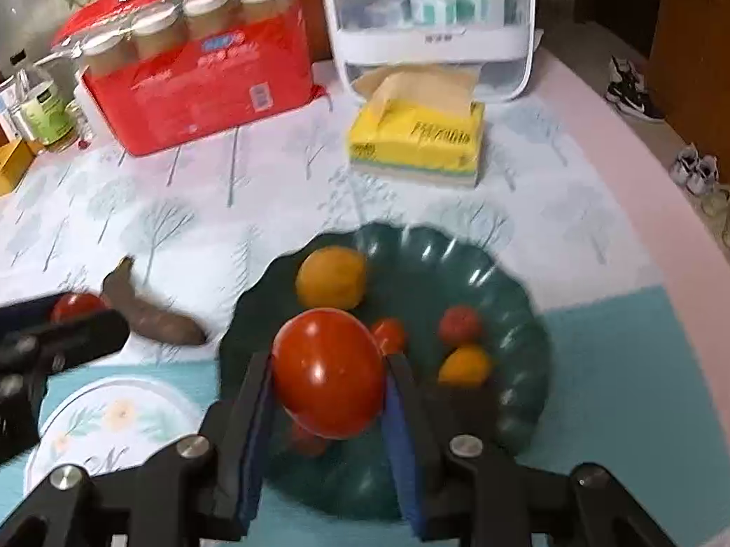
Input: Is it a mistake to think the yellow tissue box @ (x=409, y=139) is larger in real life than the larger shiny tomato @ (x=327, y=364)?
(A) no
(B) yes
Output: (A)
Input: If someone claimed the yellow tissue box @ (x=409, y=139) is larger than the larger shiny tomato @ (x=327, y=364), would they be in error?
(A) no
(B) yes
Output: (A)
